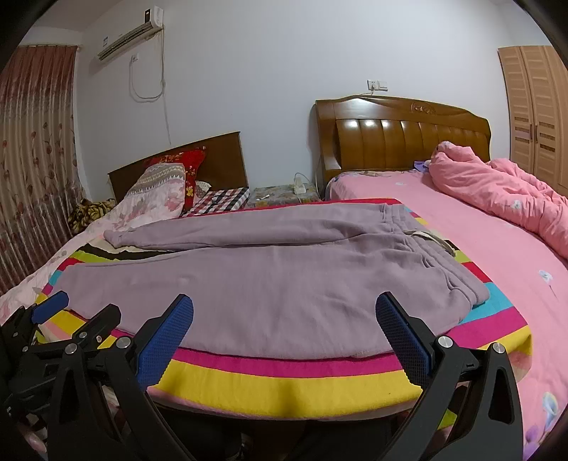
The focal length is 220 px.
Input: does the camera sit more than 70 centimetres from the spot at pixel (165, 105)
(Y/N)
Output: Y
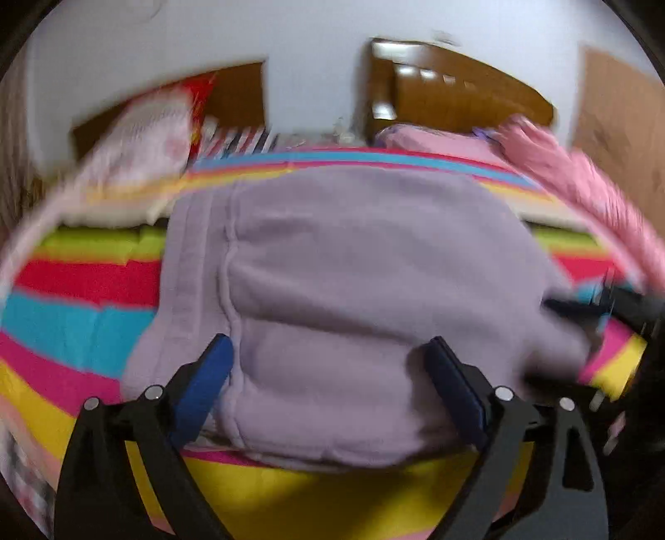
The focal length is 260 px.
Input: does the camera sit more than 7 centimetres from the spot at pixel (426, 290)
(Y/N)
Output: Y
